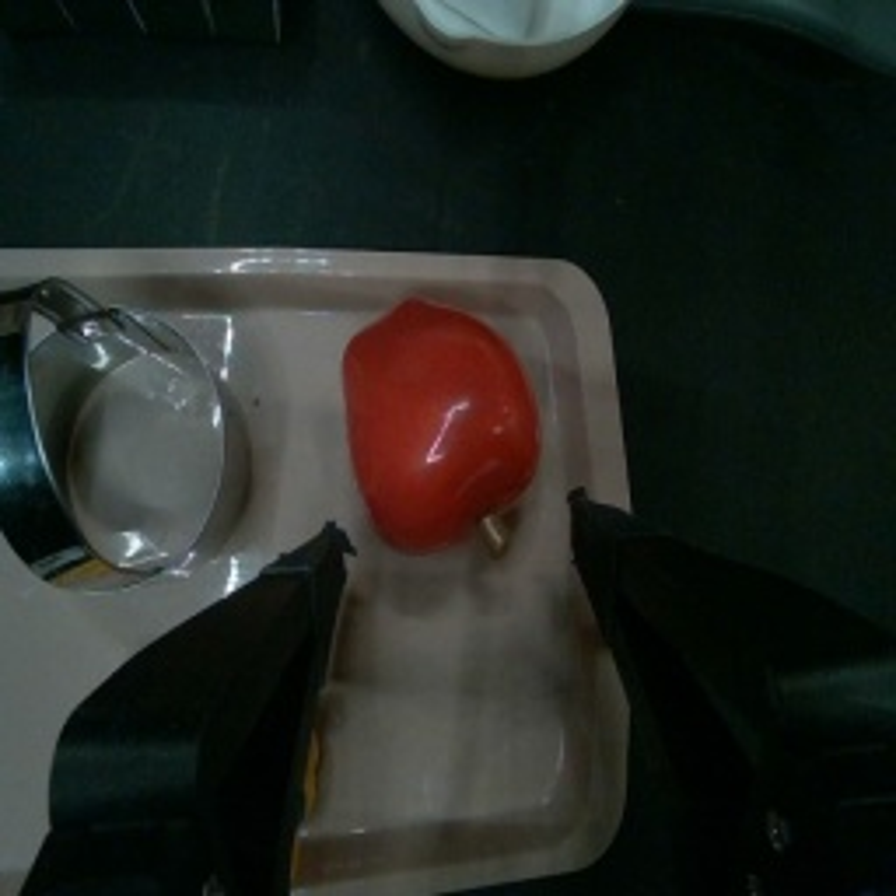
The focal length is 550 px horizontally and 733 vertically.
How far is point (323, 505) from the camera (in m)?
0.18
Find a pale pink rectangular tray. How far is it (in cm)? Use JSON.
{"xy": [579, 754], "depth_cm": 18.1}
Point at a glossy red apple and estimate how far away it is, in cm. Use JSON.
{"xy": [442, 425], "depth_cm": 13.5}
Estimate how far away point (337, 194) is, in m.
0.19
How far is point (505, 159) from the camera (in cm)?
19.9
